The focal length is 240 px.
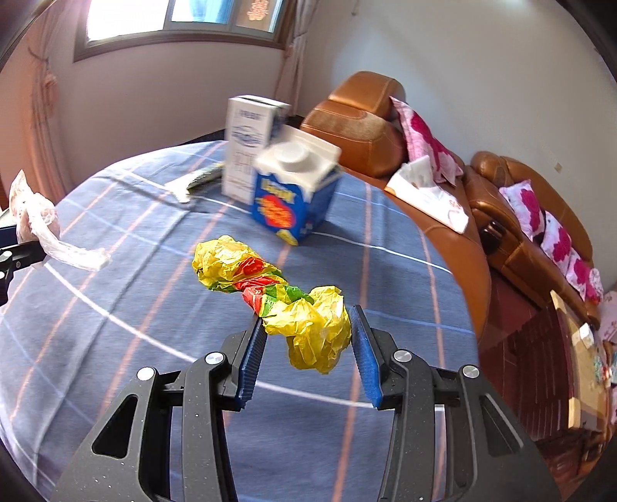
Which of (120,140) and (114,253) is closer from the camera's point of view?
(114,253)

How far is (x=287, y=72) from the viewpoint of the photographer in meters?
1.827

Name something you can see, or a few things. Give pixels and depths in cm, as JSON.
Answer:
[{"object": "yellow wrapper", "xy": [309, 321], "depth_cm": 9.1}]

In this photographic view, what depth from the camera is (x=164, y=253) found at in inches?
8.42

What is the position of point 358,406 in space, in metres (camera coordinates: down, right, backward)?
(0.120, 0.042, -0.155)

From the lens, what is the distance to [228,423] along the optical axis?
0.426 ft

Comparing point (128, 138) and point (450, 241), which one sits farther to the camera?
point (128, 138)

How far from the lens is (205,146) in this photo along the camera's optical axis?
0.362m

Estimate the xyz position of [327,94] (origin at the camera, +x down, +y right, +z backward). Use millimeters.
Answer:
(-1648, 235, -2072)

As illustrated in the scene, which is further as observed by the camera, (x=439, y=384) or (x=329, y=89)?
(x=329, y=89)

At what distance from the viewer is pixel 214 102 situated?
1443 mm

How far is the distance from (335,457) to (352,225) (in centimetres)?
26.4

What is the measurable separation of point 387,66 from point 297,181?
7.871 feet

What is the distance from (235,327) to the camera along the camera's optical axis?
0.607 ft

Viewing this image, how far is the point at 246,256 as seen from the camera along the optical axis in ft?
0.409

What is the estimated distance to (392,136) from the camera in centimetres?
99.9

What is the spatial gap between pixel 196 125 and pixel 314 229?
5.507 ft

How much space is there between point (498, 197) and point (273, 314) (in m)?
1.864
